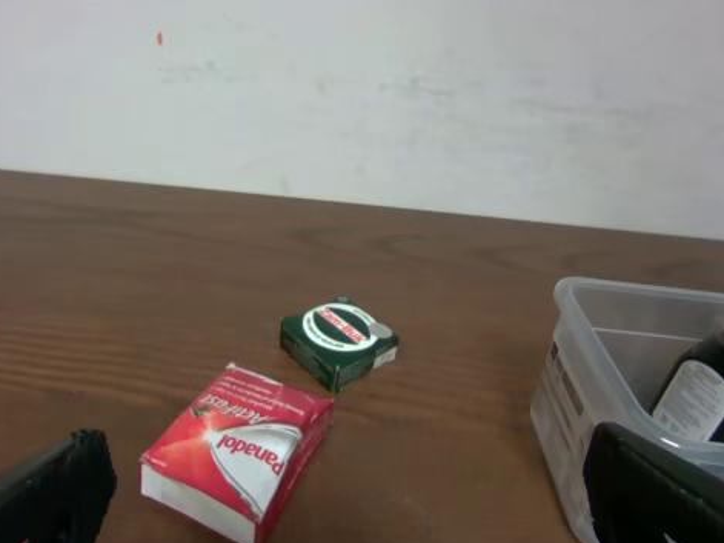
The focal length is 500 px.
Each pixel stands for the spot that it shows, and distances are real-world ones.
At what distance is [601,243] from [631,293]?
12.66 inches

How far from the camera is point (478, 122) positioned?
0.574m

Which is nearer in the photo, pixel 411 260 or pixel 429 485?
pixel 429 485

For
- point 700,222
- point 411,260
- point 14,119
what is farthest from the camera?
point 700,222

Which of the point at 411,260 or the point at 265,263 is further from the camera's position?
the point at 411,260

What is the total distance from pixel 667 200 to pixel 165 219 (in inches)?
23.53

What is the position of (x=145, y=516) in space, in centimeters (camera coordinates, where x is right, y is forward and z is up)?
(-11.2, 24.9, -12.6)

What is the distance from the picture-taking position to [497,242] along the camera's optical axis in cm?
57.6

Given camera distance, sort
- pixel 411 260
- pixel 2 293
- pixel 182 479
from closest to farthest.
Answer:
pixel 182 479 → pixel 2 293 → pixel 411 260

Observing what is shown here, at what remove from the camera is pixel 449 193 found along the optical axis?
618 millimetres

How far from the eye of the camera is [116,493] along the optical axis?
25.8 centimetres

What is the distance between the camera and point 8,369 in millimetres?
321

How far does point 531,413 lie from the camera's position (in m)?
0.341

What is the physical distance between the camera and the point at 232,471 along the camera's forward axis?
0.238 meters

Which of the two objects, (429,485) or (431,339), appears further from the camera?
(431,339)

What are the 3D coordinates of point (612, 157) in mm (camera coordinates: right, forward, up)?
(293, 599, 133)

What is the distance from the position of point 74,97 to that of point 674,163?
701 mm

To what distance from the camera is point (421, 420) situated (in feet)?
1.085

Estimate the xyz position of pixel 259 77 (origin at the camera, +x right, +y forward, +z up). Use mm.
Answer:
(-114, 545, 213)

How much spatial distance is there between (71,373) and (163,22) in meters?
0.381

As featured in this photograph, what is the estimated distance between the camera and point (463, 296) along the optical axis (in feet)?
1.541

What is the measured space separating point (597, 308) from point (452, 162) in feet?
1.054

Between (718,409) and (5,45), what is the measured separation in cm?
71.8
